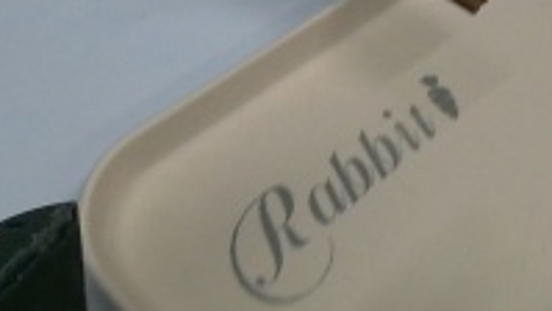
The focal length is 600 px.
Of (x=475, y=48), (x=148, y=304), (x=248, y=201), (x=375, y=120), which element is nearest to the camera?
(x=148, y=304)

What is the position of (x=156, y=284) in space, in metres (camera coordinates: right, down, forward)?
(-0.032, 0.035, 0.162)

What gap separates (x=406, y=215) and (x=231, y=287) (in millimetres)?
57

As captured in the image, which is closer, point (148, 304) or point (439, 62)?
point (148, 304)

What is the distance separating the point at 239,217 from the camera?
176 mm

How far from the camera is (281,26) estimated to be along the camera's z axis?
23.0 centimetres

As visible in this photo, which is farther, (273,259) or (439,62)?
(439,62)

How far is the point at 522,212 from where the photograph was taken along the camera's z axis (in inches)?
7.14

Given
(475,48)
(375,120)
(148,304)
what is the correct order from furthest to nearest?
(475,48), (375,120), (148,304)

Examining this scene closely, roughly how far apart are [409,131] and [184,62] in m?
0.082

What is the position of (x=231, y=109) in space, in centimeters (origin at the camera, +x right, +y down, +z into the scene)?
(-1.4, -1.5, 19.9)

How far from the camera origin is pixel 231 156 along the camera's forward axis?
19.0cm

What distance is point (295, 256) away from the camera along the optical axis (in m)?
0.169

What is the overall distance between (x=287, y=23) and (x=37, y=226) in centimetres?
16.4

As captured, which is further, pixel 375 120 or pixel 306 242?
pixel 375 120

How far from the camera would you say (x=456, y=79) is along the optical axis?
8.44 inches

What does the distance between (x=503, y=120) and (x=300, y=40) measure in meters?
0.074

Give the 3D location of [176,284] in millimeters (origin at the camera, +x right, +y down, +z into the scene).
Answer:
(-27, 35, 162)

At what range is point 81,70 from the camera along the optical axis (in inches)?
8.34

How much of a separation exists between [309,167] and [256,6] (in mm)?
80

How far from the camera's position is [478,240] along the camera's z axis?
0.574 ft

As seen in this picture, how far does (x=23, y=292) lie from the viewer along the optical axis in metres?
0.072
